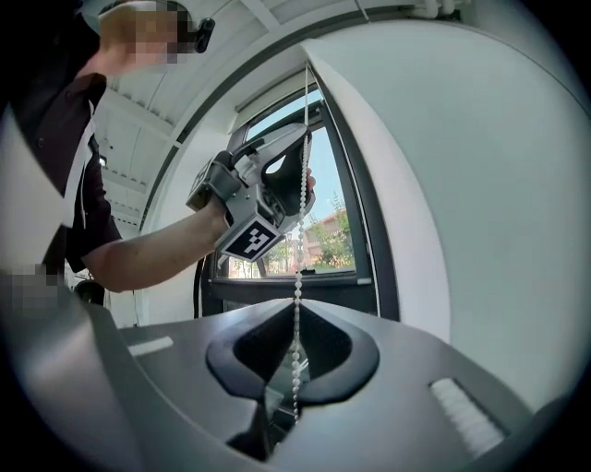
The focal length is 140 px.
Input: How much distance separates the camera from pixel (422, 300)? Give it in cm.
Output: around 21.1 cm
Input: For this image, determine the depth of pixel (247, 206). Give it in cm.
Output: around 13.5 cm
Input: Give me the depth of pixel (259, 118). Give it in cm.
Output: around 103.0 cm
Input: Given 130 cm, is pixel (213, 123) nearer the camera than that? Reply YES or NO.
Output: YES
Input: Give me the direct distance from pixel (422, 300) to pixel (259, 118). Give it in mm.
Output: around 1560 mm
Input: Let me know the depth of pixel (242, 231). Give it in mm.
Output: around 131 mm
